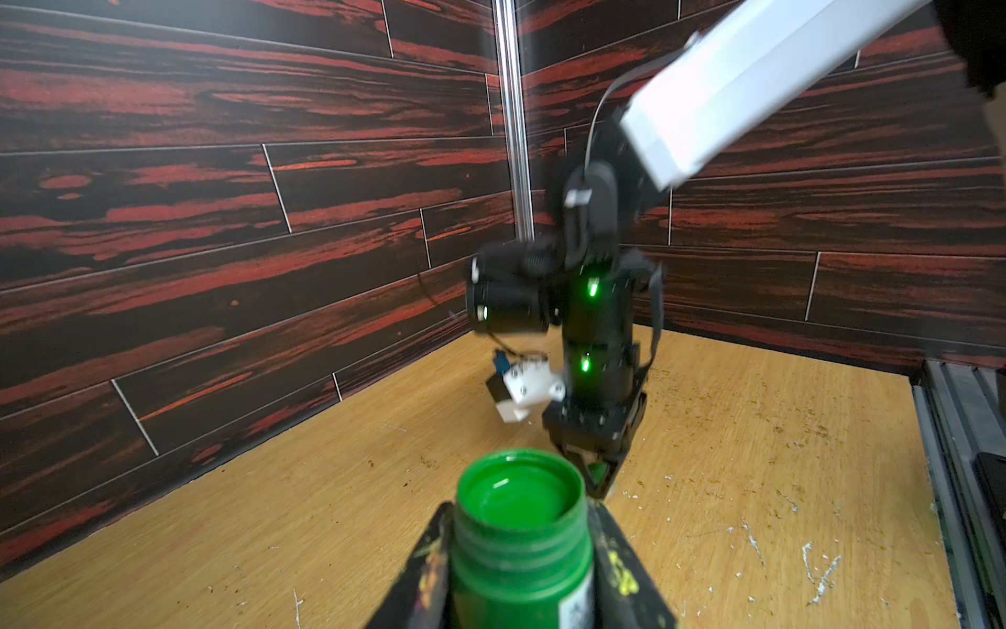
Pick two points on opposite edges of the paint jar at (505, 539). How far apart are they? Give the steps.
Actual span ≈ 2.6 cm
Endpoints: (453, 539), (590, 539)
Apparent span = 590 − 453 = 137 px
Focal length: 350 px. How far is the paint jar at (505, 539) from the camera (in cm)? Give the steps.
Depth = focal length × actual span ÷ apparent span = 350 × 2.6 ÷ 137 = 6.6 cm
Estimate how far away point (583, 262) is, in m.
0.224
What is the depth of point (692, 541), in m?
0.315
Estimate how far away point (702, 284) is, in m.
0.660
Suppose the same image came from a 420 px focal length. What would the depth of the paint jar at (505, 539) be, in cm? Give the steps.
Depth = focal length × actual span ÷ apparent span = 420 × 2.6 ÷ 137 = 8.0 cm
